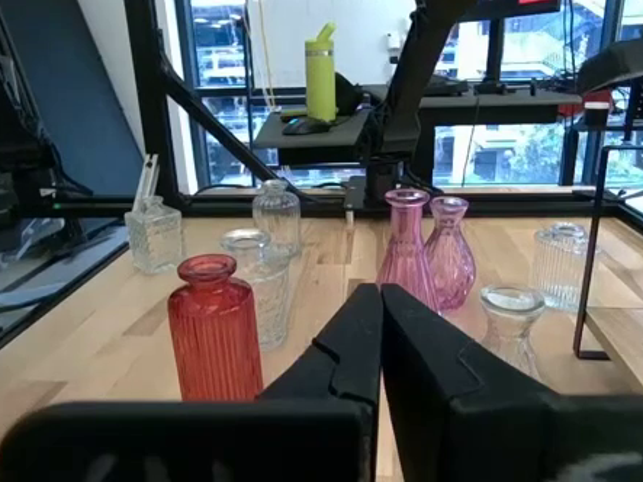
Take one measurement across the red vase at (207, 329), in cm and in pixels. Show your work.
True size ≈ 4.8 cm
Opposite edges: (172, 334), (254, 324)
Size in the image = √((254 - 172)² + (334 - 324)²) = 83 px
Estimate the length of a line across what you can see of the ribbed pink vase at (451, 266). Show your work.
True size ≈ 11.6 cm
Opposite edges: (443, 196), (456, 309)
Size in the image = √((456 - 443)² + (309 - 196)²) = 114 px
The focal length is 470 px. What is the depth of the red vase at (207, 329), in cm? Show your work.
Depth = focal length × true size / size in the image = 470 × 4.8 / 83 = 27.2 cm
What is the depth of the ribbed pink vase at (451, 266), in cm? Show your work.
Depth = focal length × true size / size in the image = 470 × 11.6 / 114 = 47.8 cm
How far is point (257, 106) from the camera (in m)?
3.462
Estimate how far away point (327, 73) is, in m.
1.185
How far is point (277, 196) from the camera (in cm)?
59.9
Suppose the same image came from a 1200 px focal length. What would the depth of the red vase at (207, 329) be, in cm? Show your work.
Depth = focal length × true size / size in the image = 1200 × 4.8 / 83 = 69.4 cm
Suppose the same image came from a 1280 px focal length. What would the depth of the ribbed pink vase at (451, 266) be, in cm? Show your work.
Depth = focal length × true size / size in the image = 1280 × 11.6 / 114 = 130.2 cm
